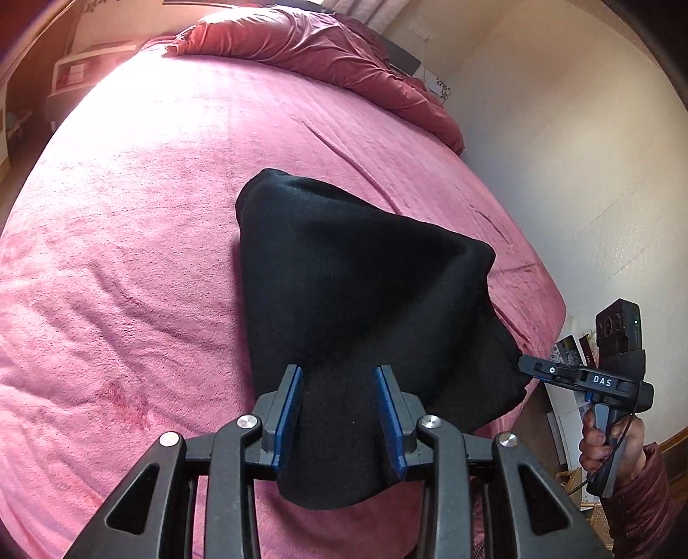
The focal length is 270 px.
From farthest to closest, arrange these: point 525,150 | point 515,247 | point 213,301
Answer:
point 525,150, point 515,247, point 213,301

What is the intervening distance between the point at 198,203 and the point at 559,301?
136.0 cm

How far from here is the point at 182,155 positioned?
0.816 ft

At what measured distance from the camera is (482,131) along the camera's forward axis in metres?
1.625

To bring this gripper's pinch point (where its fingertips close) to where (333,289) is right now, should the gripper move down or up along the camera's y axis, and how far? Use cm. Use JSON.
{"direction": "up", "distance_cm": 4.1}

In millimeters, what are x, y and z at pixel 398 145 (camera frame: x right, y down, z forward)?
(179, -450, 664)

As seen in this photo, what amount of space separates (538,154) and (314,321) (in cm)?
217.7

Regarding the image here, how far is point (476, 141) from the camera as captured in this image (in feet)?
5.565

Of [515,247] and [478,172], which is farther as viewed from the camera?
[478,172]

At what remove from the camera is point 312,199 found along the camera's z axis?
7.72 inches

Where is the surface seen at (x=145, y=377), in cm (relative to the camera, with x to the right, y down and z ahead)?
(-13.1, 5.3, 14.0)

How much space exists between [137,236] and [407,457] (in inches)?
9.73

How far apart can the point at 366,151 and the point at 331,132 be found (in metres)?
0.087

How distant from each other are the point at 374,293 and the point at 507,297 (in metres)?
0.487

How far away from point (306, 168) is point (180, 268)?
0.244m

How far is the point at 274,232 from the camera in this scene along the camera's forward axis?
0.603 feet

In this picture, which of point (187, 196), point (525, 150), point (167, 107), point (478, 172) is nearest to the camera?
point (187, 196)

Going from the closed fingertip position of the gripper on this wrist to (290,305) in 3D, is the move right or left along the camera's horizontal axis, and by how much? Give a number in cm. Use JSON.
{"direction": "left", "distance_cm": 3.0}

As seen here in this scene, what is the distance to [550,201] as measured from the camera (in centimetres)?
132.7

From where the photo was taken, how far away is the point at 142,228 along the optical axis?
183mm

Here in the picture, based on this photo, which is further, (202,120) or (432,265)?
(202,120)

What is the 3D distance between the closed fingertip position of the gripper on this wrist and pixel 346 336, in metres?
0.041

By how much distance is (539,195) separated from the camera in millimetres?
1387

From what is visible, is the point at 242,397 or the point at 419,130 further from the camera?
the point at 419,130

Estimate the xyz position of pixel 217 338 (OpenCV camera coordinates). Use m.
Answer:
(-0.089, 0.029, 0.181)

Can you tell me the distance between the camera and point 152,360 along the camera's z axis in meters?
0.147

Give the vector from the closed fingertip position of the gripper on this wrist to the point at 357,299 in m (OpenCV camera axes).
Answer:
(0.014, -0.035, 0.047)
